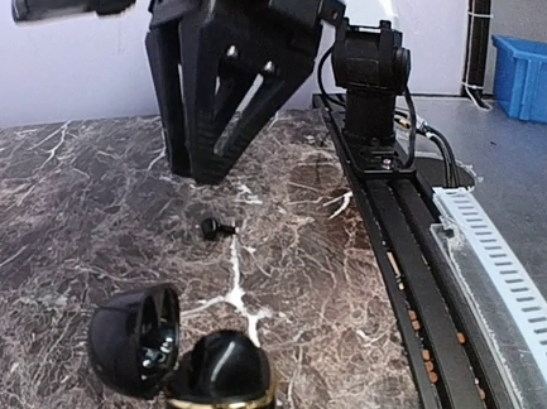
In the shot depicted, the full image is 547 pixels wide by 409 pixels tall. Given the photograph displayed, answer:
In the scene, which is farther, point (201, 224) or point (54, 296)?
point (201, 224)

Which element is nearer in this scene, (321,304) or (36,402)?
(36,402)

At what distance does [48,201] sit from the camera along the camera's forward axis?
426 mm

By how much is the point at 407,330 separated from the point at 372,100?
0.294 meters

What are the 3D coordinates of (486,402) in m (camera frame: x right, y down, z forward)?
(0.136, 0.120, 0.229)

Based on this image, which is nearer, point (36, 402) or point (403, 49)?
point (36, 402)

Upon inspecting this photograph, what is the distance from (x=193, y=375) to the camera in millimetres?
74

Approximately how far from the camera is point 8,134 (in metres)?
0.623

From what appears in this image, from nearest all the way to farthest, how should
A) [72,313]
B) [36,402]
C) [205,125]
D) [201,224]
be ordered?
[205,125], [36,402], [72,313], [201,224]

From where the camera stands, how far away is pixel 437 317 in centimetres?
28.6

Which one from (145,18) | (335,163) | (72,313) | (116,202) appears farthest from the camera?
(145,18)

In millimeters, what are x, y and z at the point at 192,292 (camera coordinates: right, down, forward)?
(-59, 65, 311)

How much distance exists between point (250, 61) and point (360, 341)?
0.186 meters

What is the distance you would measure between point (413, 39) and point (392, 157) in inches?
13.02

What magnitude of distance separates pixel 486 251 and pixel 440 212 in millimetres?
73

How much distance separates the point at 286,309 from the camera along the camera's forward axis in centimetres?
29.6

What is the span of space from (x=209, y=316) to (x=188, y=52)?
0.181 meters

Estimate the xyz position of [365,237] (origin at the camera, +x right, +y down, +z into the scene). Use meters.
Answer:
(0.080, 0.029, 0.369)

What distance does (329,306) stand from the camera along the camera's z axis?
0.299 m

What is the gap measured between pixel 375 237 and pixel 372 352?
12.8 cm

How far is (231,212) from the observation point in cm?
40.6

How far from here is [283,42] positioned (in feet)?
0.625

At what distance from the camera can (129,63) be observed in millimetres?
693
